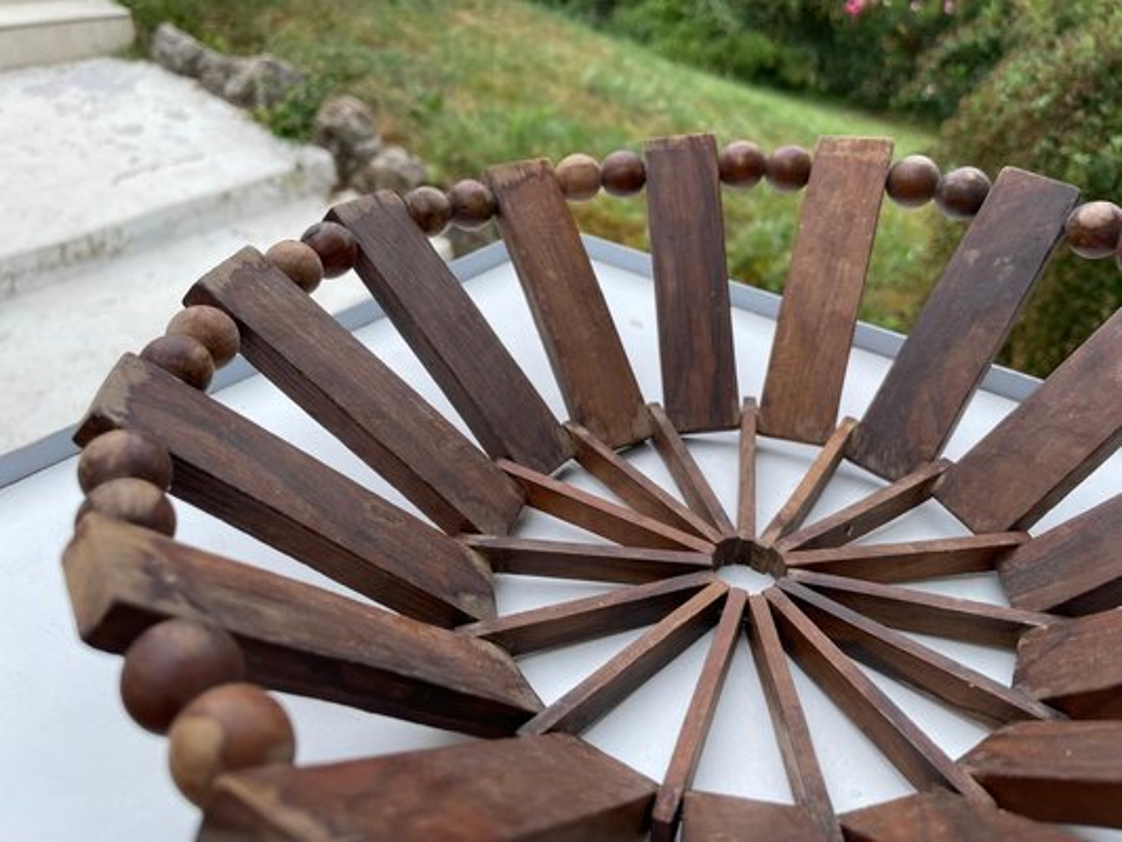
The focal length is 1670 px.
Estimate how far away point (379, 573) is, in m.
0.313
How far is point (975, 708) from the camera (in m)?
0.313
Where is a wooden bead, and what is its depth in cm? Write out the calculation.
Location: (226, 737)
Edges: (169, 765), (283, 708)
Span in the image = √((283 − 169)² + (765 − 708)²) = 127 px
Actual span ≈ 1.7 cm
Depth = focal length × actual span ÷ span in the image = 1670 × 1.7 ÷ 127 = 22.4 cm
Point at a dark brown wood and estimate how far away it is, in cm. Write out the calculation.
Location: (291, 630)
Edges: (64, 558), (535, 710)
Span in the image = √((535 − 64)² + (710 − 558)²) = 495 px
Actual span ≈ 7.7 cm
Depth = focal length × actual span ÷ span in the image = 1670 × 7.7 ÷ 495 = 26.0 cm
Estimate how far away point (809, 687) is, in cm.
32.0
